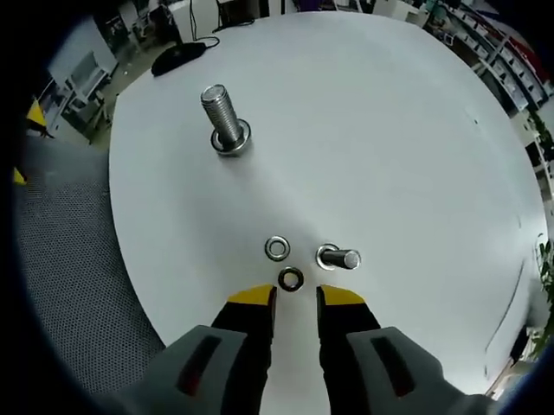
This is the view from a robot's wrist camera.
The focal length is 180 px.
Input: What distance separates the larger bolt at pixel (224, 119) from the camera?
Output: 0.115 metres.
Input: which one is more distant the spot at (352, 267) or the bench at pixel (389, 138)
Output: The bench at pixel (389, 138).
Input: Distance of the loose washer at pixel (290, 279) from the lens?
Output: 0.130 metres.
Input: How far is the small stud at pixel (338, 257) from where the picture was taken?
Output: 0.087 metres.
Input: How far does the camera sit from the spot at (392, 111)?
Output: 0.170 metres.
